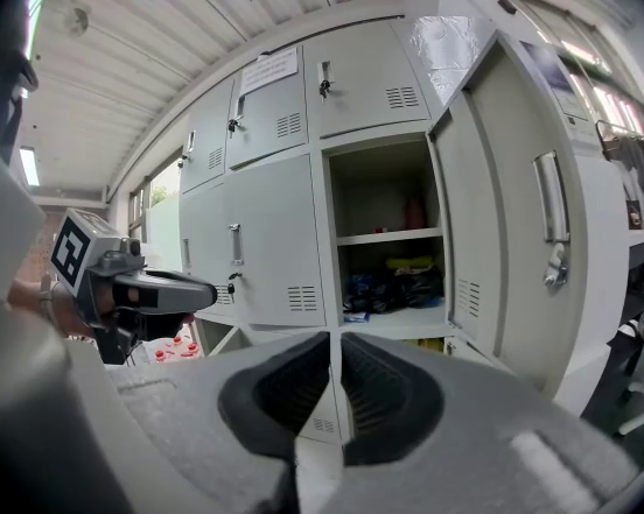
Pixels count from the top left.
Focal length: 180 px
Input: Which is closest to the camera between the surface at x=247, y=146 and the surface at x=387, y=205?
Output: The surface at x=247, y=146 is nearer.
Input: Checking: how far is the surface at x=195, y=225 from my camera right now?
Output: 21.1 inches or so.
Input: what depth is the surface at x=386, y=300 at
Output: Depth: 17.2 inches.
